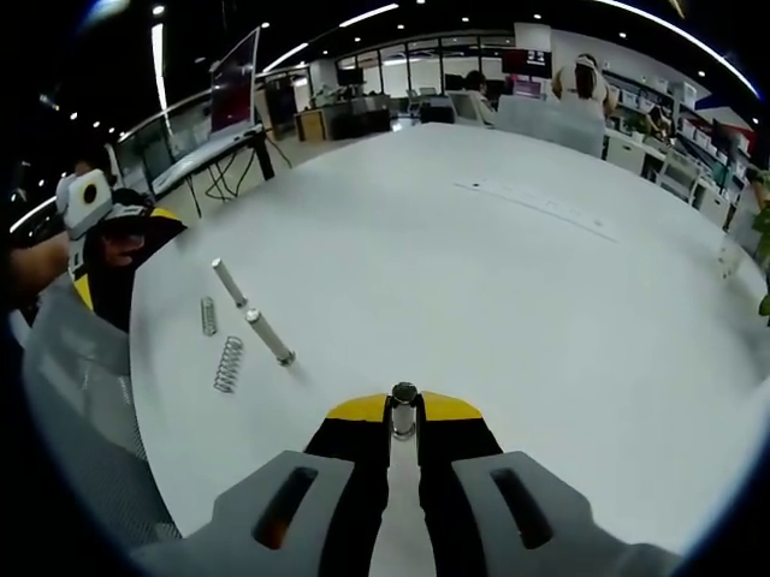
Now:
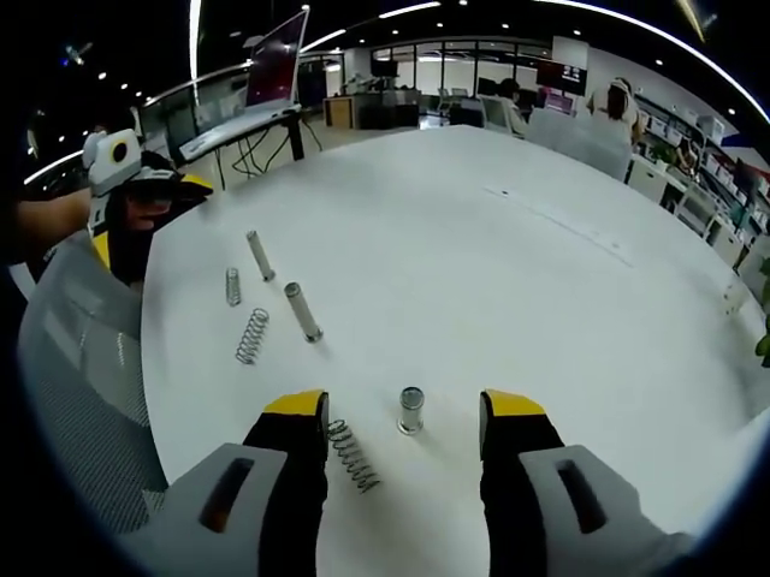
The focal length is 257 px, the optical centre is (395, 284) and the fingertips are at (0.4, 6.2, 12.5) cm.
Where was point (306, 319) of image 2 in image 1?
[274, 343]
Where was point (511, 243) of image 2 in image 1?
[489, 235]
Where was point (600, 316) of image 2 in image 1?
[592, 298]
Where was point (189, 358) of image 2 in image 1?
[174, 392]
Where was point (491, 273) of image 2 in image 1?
[470, 269]
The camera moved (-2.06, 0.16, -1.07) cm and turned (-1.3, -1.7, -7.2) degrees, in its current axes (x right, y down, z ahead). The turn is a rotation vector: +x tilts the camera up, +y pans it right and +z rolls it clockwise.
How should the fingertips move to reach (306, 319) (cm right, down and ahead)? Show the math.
Match in image 1: (274, 343)
Lens distortion: too large to triangulate
Depth ≈ 18.5 cm
Right of the camera ≈ -6.8 cm
Down from the camera ≈ 2.6 cm
From the fingertips = (right, down, depth) − fingertips = (-6.8, 2.6, 18.5) − (0.4, 6.2, 12.5) = (-7.2, -3.6, 6.0) cm
Between the fingers? no
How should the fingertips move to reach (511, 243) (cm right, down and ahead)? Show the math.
Match in image 1: (489, 235)
Lens distortion: small
Corrected for the turn = (489, 235) rotated by (1.3, 1.7, 7.2) degrees = (504, 241)
Shift in x = 504 − 511 = -7 px, too small to triangulate
Depth ≈ 29.2 cm
Right of the camera ≈ 14.5 cm
Down from the camera ≈ -5.1 cm
From the fingertips = (right, down, depth) − fingertips = (14.5, -5.1, 29.2) − (0.4, 6.2, 12.5) = (14.1, -11.3, 16.7) cm
Between the fingers? no
